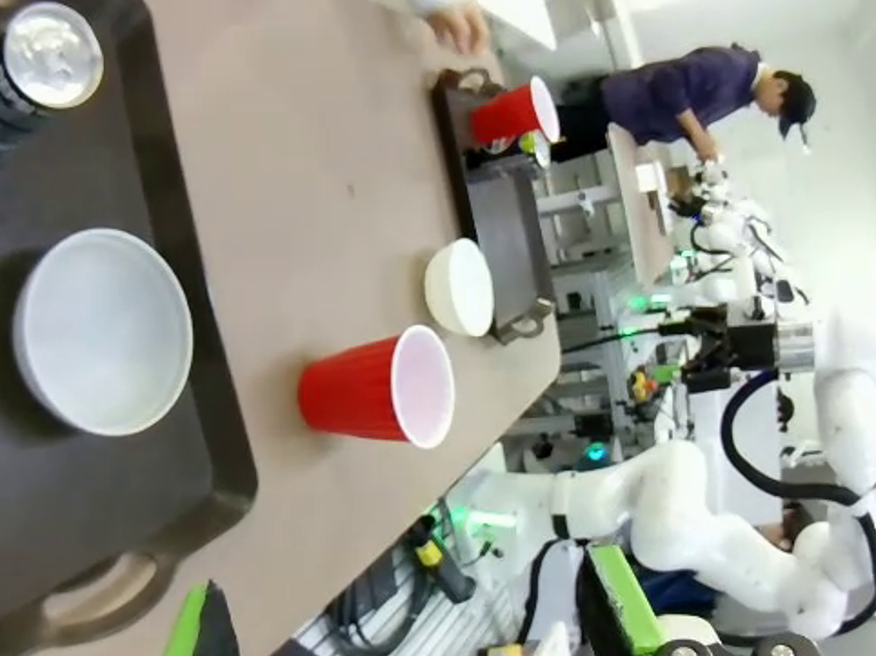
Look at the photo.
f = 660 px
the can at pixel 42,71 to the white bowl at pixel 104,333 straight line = 16.9 cm
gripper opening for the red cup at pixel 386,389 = 7.5 cm
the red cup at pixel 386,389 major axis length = 13.2 cm
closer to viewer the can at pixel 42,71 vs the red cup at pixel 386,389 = the can
